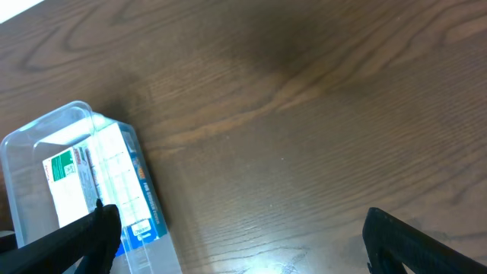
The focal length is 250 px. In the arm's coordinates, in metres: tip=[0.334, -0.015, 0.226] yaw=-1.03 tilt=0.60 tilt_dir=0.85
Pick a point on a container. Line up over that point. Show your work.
Container: pixel (66, 125)
Spot straight below the gripper: (278, 187)
Error right in the picture ≈ -0.253 m
Error up in the picture ≈ 0.075 m
Picture right, in the arm's axes = (cos(yaw), sin(yaw)) = (cos(-1.03), sin(-1.03)) = (0.515, -0.857)
Picture up, in the arm's axes = (-sin(yaw), cos(yaw)) = (0.857, 0.515)
Move = error right * picture right + error up * picture up = -0.253 * (0.515, -0.857) + 0.075 * (0.857, 0.515) = (-0.066, 0.255) m
New position = tip + move = (0.334, -0.015) + (-0.066, 0.255) = (0.268, 0.240) m
Length of the move = sqrt((-0.066)^2 + 0.255^2) = 0.263 m
Lined up to begin with (within 0.02 m)? 0.263 >= 0.02, so no
